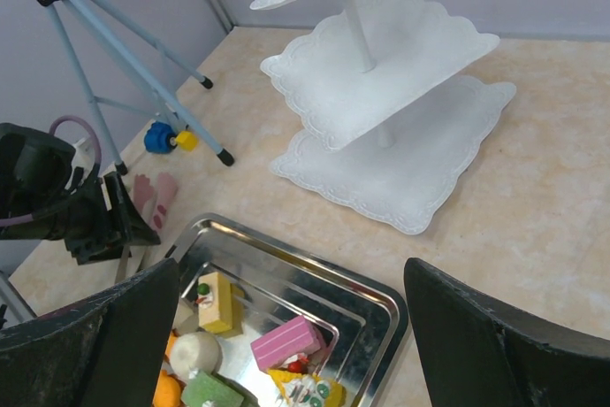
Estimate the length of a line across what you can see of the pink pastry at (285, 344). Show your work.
Actual span: about 7.0 cm
Endpoints: (256, 361), (316, 328)
Span in pixels = sqrt((316 - 256)^2 + (361 - 328)^2) = 68 px
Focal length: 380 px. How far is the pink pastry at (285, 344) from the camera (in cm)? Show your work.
Depth = focal length * actual span / span in pixels = 380 * 7.0 / 68 = 39.1 cm
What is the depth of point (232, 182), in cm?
59.8
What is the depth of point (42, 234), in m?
0.43
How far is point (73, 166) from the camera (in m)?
0.48
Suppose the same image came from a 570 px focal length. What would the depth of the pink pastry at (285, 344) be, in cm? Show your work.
Depth = focal length * actual span / span in pixels = 570 * 7.0 / 68 = 58.7 cm
